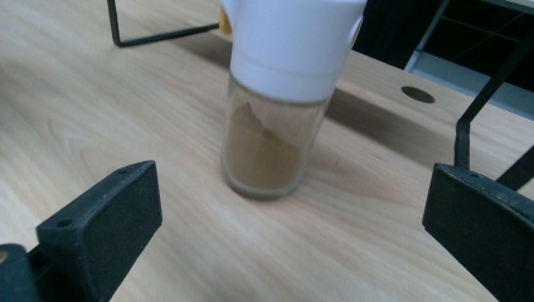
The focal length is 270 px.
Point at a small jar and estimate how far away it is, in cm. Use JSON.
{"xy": [271, 128], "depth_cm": 11.7}
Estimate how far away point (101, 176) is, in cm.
13.9
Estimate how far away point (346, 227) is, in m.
0.144
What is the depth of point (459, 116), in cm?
28.0
